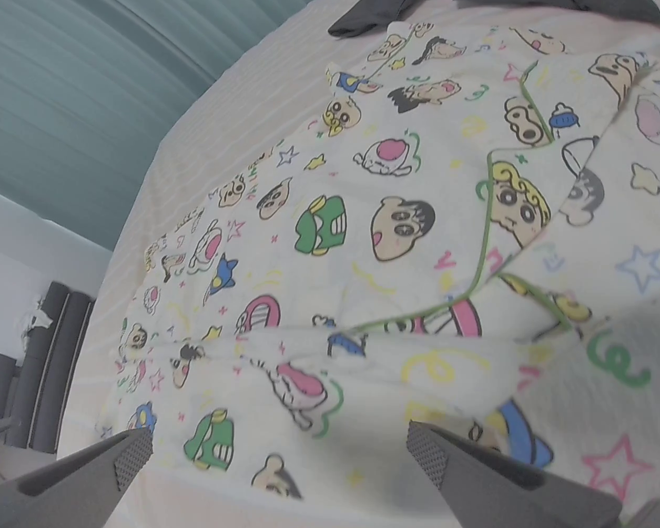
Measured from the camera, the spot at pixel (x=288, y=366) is 5.9 inches away.
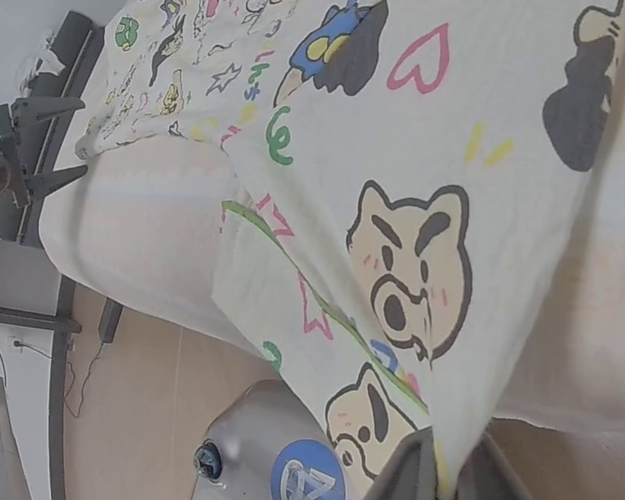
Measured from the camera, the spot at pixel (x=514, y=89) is 2.9 inches away.
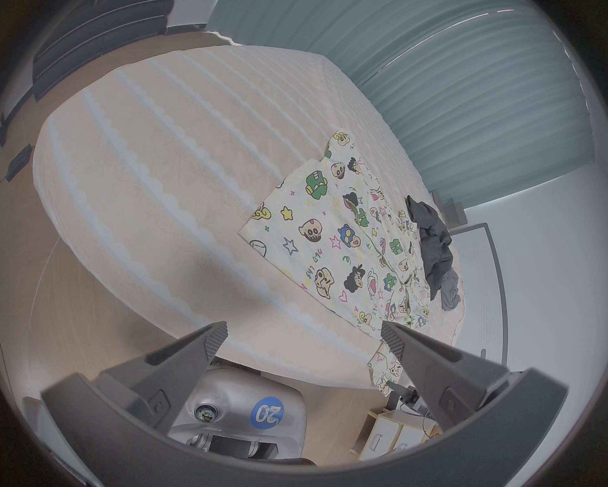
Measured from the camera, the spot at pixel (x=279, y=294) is 8.4 inches away.
